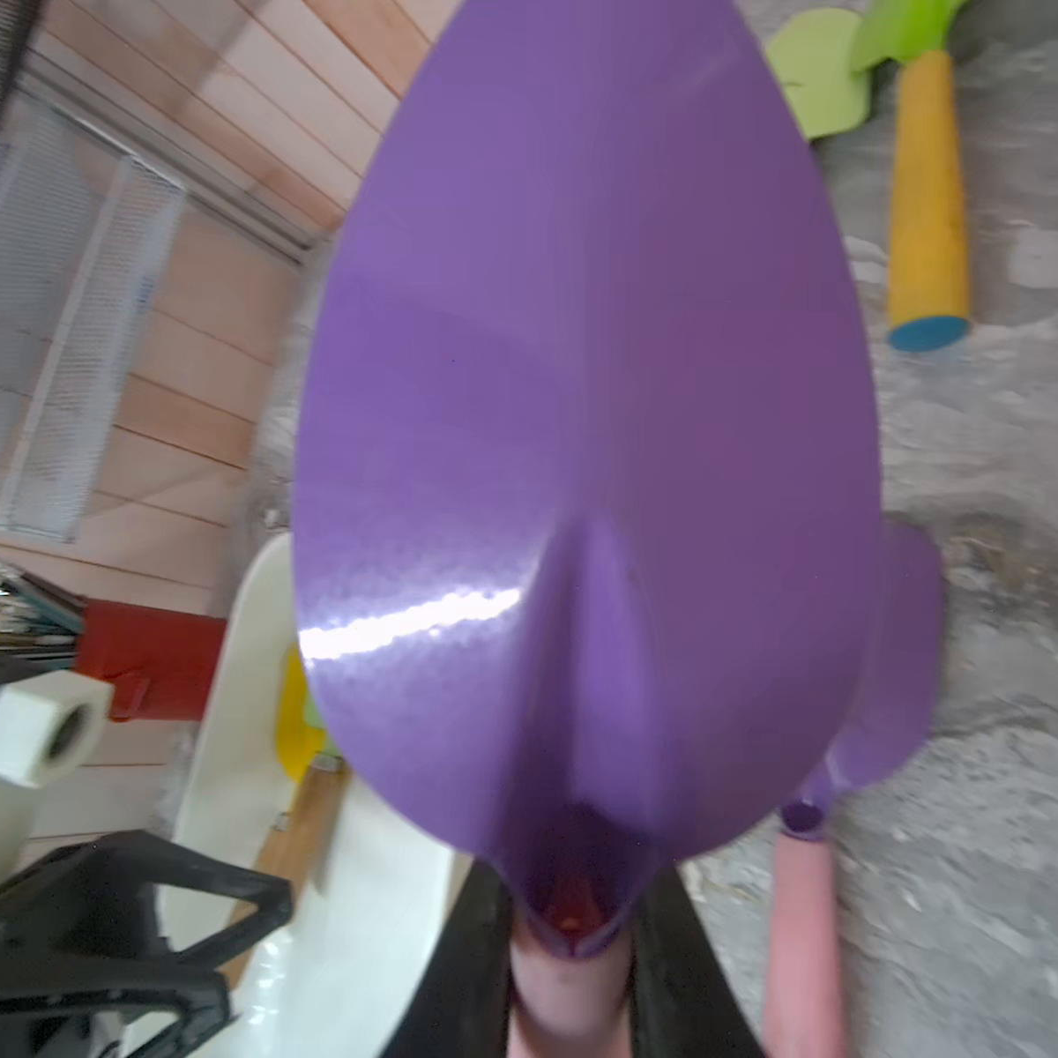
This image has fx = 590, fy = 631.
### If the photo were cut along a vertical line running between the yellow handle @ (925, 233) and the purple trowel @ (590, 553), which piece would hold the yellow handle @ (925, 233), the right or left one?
right

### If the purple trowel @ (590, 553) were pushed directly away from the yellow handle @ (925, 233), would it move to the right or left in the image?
left

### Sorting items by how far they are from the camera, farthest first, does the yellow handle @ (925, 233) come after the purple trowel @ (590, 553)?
no

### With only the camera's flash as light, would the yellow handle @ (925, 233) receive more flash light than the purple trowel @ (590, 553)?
no

